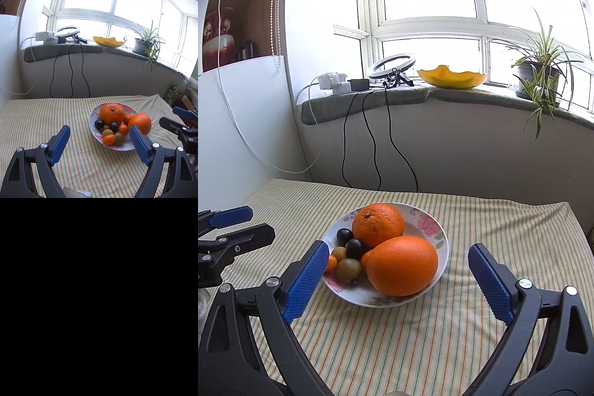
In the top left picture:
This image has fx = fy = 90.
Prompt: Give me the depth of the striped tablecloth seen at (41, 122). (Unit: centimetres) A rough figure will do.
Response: 25

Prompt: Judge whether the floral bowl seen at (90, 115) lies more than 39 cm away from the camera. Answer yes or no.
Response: No

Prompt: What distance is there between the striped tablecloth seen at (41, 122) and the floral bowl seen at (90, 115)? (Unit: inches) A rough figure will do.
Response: 6

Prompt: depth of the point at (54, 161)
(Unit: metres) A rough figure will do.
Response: 0.06

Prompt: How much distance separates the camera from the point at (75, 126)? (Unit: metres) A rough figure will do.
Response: 0.26

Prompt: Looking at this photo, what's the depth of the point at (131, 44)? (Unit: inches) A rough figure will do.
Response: 43

